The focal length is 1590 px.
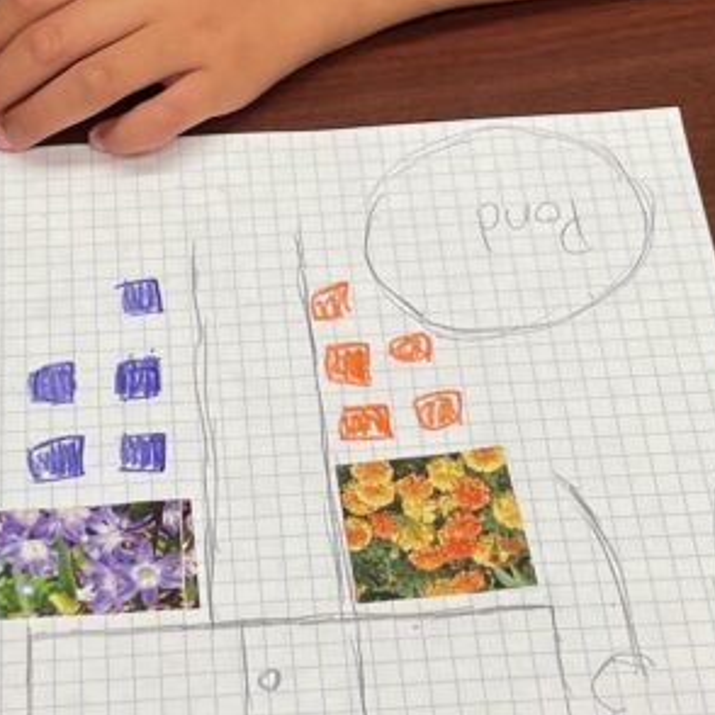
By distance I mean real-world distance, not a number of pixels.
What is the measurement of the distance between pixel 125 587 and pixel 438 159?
0.21 m

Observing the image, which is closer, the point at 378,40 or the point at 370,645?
the point at 370,645

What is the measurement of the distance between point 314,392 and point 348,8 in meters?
0.17

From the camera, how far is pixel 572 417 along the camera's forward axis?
0.54 meters

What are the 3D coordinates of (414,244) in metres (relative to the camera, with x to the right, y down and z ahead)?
(0.02, -0.04, 0.58)

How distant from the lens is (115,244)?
58cm

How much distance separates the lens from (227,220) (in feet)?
1.94

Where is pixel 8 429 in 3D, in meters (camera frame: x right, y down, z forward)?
(-0.12, 0.02, 0.53)

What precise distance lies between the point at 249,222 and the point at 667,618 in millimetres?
207

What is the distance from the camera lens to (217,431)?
1.76 ft

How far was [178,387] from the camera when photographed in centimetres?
54

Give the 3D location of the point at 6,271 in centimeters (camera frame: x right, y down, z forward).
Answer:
(-13, -3, 57)

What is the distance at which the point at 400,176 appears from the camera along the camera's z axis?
1.97 feet

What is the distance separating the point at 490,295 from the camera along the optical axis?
57cm

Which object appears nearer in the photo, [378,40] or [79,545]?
[79,545]

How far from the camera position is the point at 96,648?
0.49 m

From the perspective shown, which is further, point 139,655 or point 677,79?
point 677,79

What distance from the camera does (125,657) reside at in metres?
0.49

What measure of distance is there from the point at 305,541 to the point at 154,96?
21 centimetres

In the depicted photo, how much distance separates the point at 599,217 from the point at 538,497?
4.9 inches

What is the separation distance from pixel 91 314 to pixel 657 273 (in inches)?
8.0
